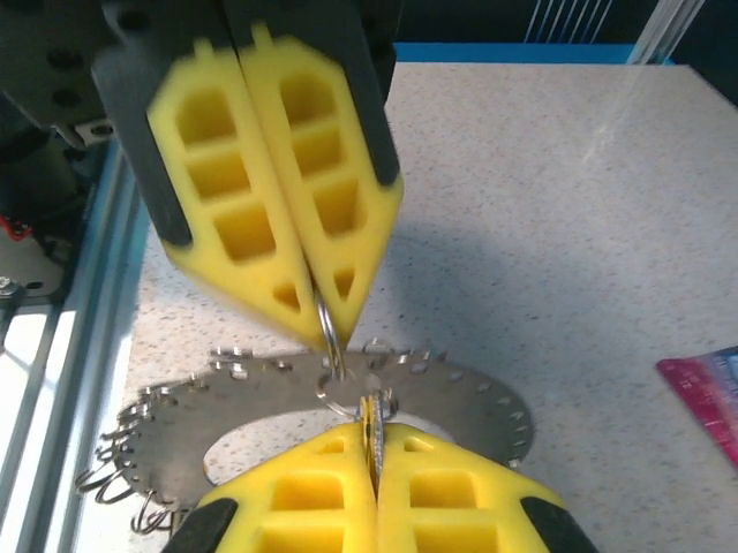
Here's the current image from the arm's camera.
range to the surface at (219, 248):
88 mm
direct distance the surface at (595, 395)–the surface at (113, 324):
346 mm
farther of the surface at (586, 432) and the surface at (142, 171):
the surface at (586, 432)
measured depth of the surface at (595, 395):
314 mm
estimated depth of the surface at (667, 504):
274 mm
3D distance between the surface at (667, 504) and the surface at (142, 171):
334 mm
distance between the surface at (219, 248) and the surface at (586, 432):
291 mm
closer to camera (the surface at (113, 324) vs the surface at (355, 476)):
the surface at (355, 476)
